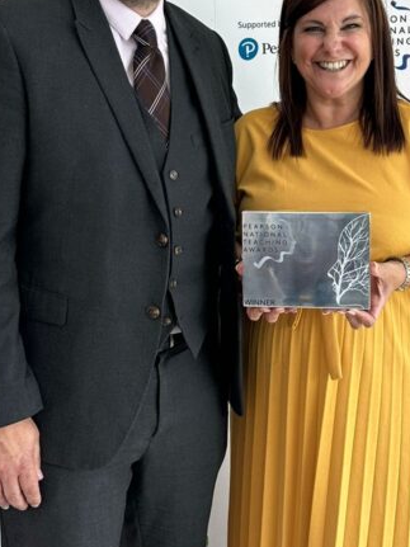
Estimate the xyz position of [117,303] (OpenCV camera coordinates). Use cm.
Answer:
(-17, 6, 192)

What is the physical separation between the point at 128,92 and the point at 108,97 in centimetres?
5

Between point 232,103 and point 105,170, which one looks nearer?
point 105,170

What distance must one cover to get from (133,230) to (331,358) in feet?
1.65

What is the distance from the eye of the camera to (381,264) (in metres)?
1.95

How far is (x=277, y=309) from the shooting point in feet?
6.33

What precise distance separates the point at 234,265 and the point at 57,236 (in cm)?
41

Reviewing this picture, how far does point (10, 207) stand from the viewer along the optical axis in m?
1.85

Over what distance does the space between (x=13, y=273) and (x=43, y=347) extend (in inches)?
6.6

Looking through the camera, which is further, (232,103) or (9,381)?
(232,103)

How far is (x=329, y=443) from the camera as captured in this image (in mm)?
2071

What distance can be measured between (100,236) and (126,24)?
460mm

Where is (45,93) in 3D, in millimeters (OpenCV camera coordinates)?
(-310, -352, 1843)

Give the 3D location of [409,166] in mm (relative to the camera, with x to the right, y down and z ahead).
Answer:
(451, -235, 2041)

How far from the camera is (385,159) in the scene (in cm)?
202

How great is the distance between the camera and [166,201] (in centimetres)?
192

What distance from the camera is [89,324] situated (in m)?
1.92

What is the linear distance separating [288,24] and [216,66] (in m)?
0.21

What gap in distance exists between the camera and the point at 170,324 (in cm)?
200

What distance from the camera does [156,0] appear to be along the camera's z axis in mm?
1992
